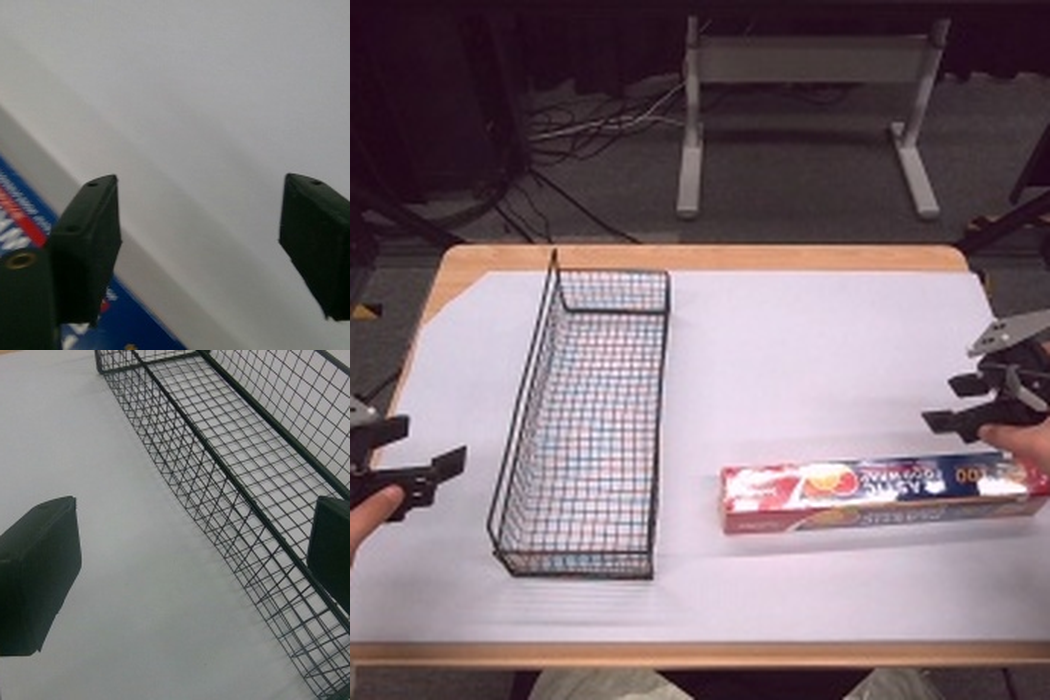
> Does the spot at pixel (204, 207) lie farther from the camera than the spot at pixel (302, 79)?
no
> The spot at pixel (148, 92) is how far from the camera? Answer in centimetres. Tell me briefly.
22.9 cm or so.
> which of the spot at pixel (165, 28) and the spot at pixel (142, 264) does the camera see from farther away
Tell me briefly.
The spot at pixel (165, 28).
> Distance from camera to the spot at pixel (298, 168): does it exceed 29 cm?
no
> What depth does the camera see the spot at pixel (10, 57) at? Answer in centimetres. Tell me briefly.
About 23.2 cm.
